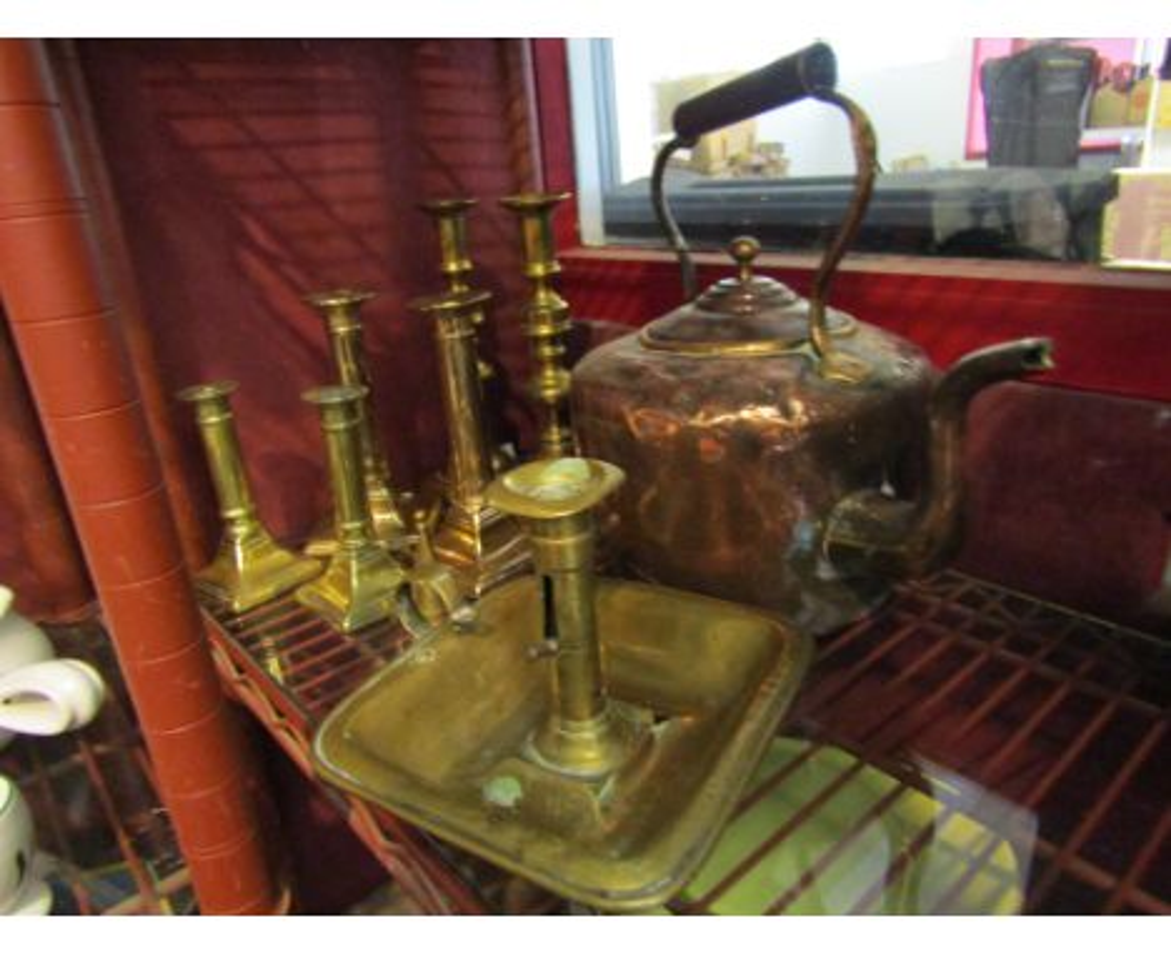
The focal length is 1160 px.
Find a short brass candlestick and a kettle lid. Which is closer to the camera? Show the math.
Short brass candlestick: pixel (571, 611), depth ≈ 47.6 cm
Kettle lid: pixel (739, 316), depth ≈ 56.3 cm
Comparison: 47.6 < 56.3
Closer: short brass candlestick
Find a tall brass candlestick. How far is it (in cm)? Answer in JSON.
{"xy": [469, 456], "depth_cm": 69.1}
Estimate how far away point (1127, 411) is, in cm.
55.9
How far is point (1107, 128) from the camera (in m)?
0.637
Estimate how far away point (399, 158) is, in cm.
76.1
